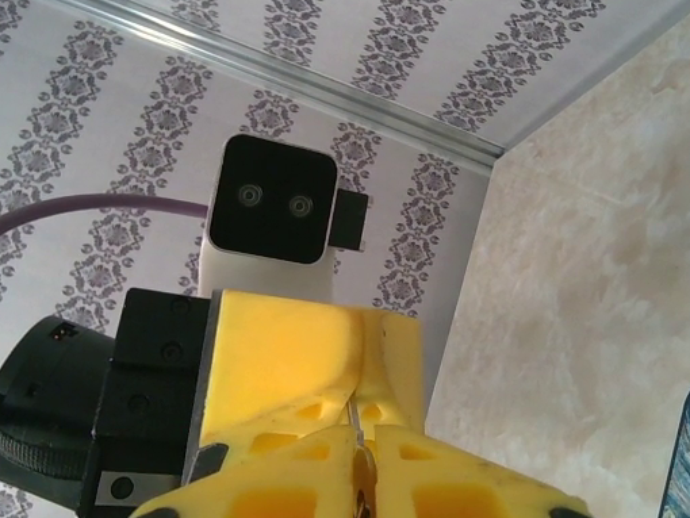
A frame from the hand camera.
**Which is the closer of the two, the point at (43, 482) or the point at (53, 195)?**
point at (43, 482)

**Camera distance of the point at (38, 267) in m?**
0.712

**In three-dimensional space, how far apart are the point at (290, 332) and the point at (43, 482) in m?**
0.183

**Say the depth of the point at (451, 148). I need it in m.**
0.819

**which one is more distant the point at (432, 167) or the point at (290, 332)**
point at (432, 167)

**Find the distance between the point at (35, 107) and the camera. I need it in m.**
0.743

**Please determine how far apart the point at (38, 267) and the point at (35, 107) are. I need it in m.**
0.224

